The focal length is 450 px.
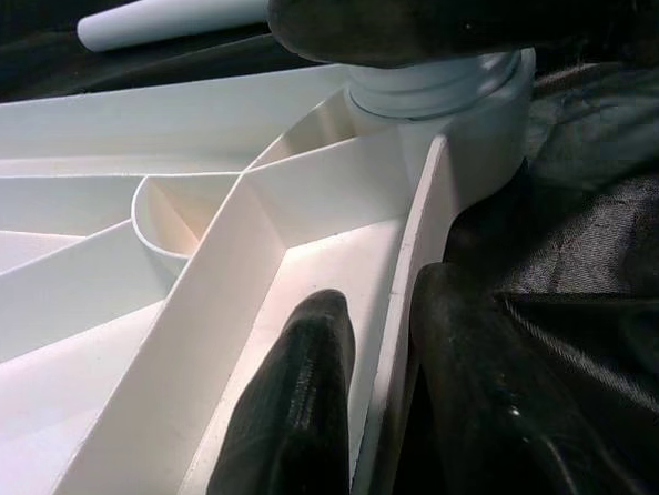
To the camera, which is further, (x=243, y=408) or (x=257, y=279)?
(x=257, y=279)

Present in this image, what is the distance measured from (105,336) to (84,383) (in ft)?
0.05

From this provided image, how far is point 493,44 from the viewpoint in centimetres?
9.4

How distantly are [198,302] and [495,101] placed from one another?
0.311ft

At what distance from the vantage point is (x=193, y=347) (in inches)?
4.71

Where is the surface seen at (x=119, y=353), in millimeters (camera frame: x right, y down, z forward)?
(-66, 33, 143)

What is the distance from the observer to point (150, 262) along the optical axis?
0.14 metres

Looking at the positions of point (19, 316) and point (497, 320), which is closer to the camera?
point (497, 320)

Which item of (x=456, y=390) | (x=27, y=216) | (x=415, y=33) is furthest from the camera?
(x=27, y=216)

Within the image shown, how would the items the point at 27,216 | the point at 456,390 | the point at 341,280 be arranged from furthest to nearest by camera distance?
the point at 27,216
the point at 341,280
the point at 456,390

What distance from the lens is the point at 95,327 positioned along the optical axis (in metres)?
0.15

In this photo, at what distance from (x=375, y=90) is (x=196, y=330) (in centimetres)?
8.2

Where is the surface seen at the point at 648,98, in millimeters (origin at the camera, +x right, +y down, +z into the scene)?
(98, -46, 137)

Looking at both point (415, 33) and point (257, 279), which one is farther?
point (257, 279)

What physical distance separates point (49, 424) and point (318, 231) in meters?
0.10

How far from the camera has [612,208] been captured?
0.12 m

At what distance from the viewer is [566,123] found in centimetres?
14.2

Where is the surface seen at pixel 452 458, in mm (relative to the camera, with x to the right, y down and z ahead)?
(17, 29, 61)

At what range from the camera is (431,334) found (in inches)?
2.94

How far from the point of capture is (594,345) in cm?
8.9

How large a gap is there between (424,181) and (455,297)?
45 millimetres

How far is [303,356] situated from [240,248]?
73 mm

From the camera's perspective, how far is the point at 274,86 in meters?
0.17
